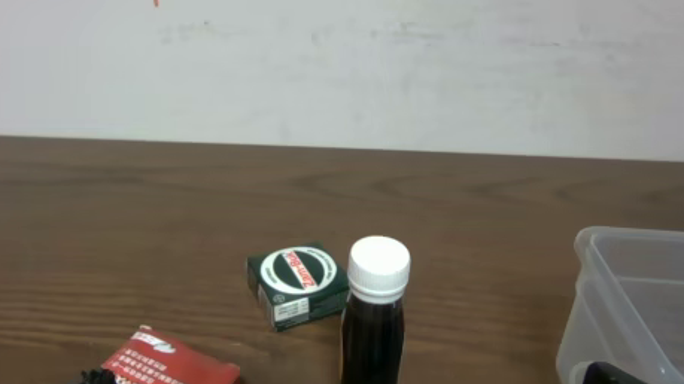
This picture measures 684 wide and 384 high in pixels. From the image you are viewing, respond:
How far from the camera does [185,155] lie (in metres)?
0.590

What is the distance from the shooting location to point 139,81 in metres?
0.586

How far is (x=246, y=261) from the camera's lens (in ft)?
1.338

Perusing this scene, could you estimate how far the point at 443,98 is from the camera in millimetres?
594

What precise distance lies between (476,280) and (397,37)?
0.987 feet

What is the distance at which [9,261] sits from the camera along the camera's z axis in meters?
0.391

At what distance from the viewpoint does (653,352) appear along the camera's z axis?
0.199 metres

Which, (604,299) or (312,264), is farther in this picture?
(312,264)

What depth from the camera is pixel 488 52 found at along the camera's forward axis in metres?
0.567

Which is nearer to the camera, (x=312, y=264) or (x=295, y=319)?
(x=295, y=319)

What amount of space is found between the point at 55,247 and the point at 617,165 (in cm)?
63.9

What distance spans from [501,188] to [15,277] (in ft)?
1.566

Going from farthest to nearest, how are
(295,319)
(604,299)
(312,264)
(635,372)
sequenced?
1. (312,264)
2. (295,319)
3. (604,299)
4. (635,372)

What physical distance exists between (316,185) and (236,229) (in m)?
0.120

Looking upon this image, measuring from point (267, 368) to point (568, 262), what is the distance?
282 mm

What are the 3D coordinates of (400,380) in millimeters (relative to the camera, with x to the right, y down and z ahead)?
(37, 121, 303)

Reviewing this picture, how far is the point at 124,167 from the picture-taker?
55.3 centimetres

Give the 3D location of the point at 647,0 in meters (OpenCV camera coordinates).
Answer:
(0.334, -0.209, 0.540)

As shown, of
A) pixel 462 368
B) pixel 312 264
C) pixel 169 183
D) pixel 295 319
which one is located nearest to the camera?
pixel 462 368

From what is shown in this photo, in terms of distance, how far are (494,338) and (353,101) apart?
1.138ft

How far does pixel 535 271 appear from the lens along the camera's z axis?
1.350 ft

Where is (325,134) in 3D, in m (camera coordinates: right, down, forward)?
(-0.021, -0.072, 0.617)

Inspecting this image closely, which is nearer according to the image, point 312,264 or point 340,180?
point 312,264
